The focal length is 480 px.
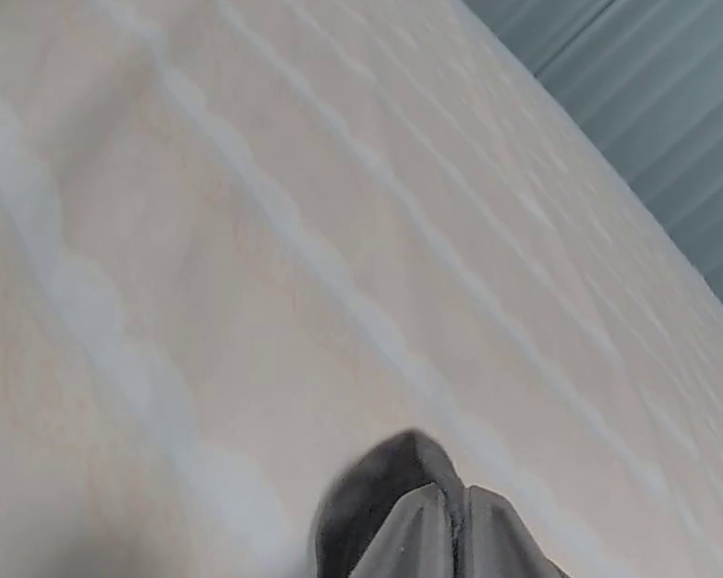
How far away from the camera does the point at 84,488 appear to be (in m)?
0.088

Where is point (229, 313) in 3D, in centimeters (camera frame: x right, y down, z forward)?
(-3.7, 0.7, 13.4)

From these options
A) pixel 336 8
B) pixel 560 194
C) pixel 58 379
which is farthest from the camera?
pixel 560 194

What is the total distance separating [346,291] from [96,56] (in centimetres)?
12.3

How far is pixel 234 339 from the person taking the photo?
130mm

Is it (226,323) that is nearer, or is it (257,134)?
(226,323)

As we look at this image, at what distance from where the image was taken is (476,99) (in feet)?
1.516

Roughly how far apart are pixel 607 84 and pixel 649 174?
0.287 m

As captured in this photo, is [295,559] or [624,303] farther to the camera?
[624,303]

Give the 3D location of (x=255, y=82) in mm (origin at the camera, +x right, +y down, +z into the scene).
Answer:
(-51, -93, 210)

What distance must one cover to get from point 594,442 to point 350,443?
142mm

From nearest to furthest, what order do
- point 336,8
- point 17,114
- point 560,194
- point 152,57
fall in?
point 17,114
point 152,57
point 336,8
point 560,194

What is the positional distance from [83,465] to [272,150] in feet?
0.447

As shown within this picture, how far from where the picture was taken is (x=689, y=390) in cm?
36.1

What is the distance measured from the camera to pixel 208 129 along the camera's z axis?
171mm

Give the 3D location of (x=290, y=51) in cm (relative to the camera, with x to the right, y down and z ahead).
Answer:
(-4.3, -13.0, 25.0)

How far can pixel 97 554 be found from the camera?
8.2cm

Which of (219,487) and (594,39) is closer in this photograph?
(219,487)

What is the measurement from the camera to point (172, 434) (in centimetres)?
10.6

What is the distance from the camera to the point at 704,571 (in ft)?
0.660

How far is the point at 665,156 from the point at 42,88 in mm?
1424

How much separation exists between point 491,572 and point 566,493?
0.423 feet

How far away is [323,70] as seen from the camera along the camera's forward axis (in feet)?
0.862
